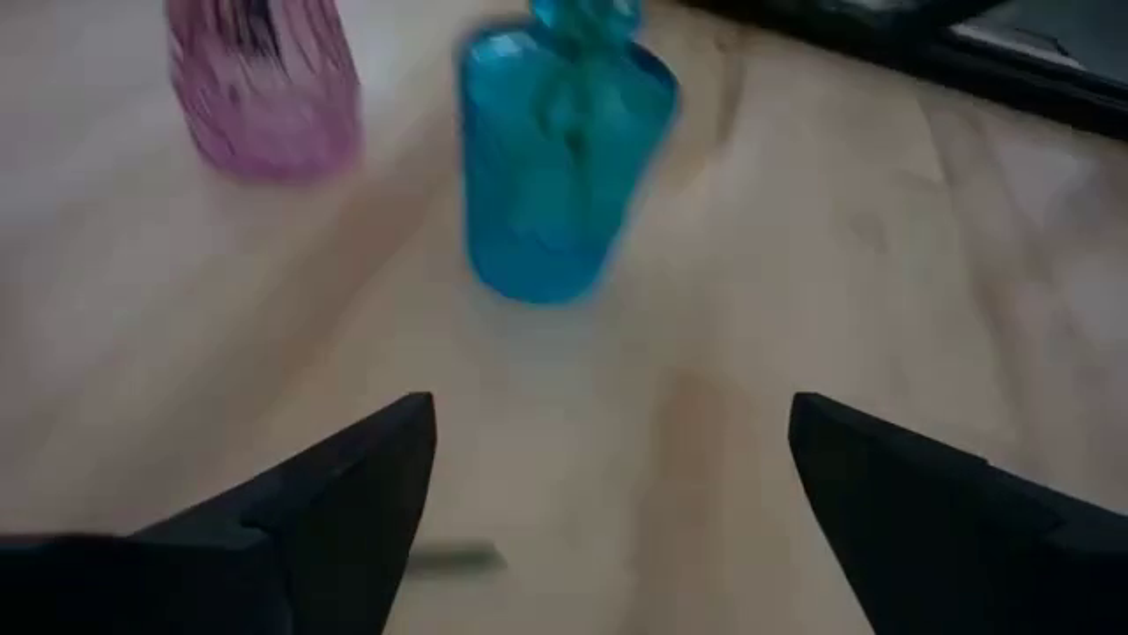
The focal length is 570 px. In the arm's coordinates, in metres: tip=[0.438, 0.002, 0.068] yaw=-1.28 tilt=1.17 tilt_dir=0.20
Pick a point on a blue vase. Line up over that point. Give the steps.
Blue vase: pixel (570, 90)
Spot straight below the gripper: (556, 564)
Gap right in the image ≈ -0.014 m, ignoring height (the point only appears right of the landing spot because of the viewpoint)
Gap up in the image ≈ 0.099 m
Image right, in the arm's axes = (cos(yaw), sin(yaw)) = (cos(-1.28), sin(-1.28)) = (0.287, -0.958)
Image up, in the arm's axes = (-sin(yaw), cos(yaw)) = (0.958, 0.287)
Move = gap right · image right + gap up · image up = -0.014 · (0.287, -0.958) + 0.099 · (0.958, 0.287) = (0.091, 0.042) m
Target = tip + move = (0.438, 0.002) + (0.091, 0.042) = (0.529, 0.044) m
Distance to move = √(0.091² + 0.042²) = 0.100 m
Lined up already (within 0.02 m)? 0.100 ≥ 0.02, so no
